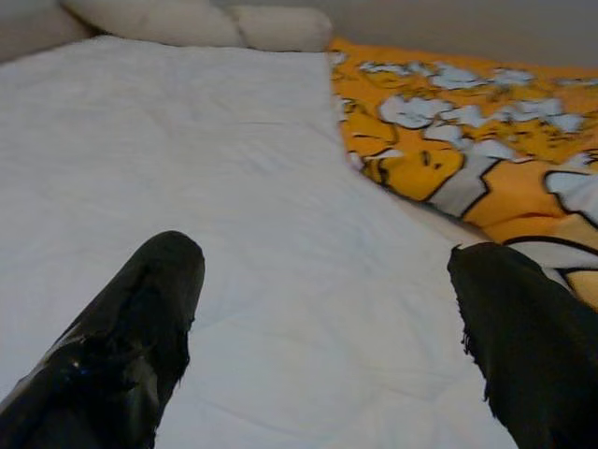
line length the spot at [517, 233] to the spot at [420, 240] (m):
0.091
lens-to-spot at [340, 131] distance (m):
0.621
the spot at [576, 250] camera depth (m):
0.339
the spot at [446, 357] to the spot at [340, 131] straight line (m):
0.416
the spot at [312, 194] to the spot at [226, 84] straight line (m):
0.444
